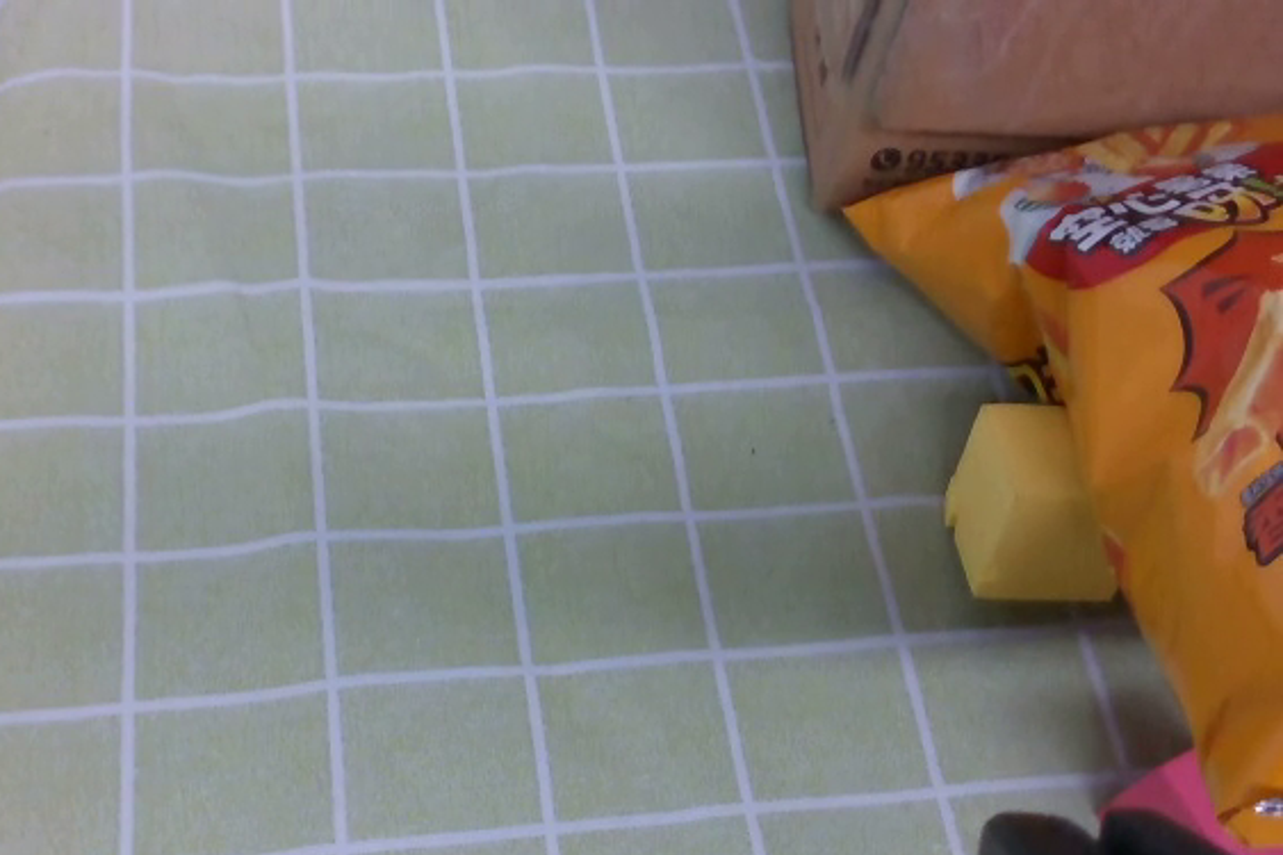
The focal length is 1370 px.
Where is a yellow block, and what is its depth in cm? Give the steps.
Pixel: (1031, 505)
Edges: (987, 404), (1046, 601)
Size in pixels = √((1046 - 987)² + (601 - 404)²) = 206 px
Actual size ≈ 5.2 cm
Depth = focal length × actual size / size in pixels = 1370 × 5.2 / 206 = 34.6 cm
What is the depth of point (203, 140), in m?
0.419
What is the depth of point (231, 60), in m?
0.436
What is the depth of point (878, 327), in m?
0.405
